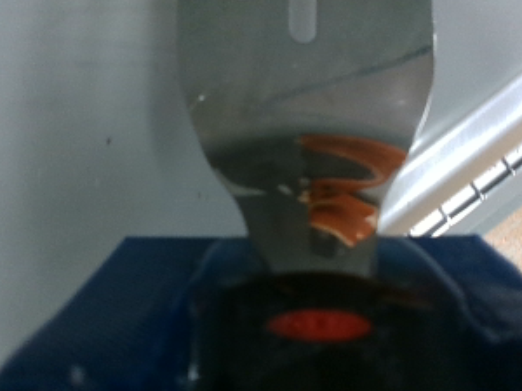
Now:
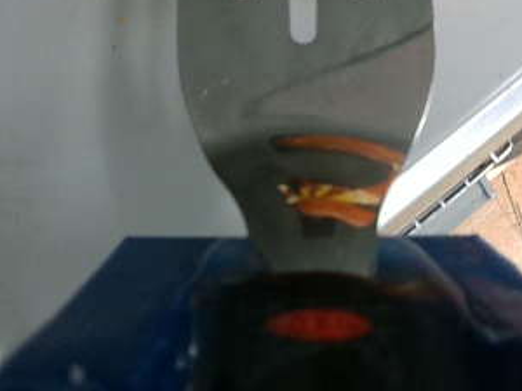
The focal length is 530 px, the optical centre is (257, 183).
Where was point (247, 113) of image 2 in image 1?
moved
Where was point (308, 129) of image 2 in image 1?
moved
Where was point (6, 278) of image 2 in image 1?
[143, 136]
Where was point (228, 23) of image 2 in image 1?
moved
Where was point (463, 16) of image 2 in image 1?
out of view
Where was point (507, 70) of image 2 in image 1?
out of view
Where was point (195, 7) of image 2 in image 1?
moved
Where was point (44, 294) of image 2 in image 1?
[183, 152]
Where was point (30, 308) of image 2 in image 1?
[169, 166]
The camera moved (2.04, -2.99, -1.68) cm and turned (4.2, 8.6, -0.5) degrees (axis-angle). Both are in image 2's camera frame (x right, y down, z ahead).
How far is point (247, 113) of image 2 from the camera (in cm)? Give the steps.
Same point in image 1: it moved, so can't triangulate
Depth by eye ≈ 9.6 cm
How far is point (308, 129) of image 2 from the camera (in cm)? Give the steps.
Same point in image 1: it moved, so can't triangulate
Depth by eye ≈ 9.5 cm
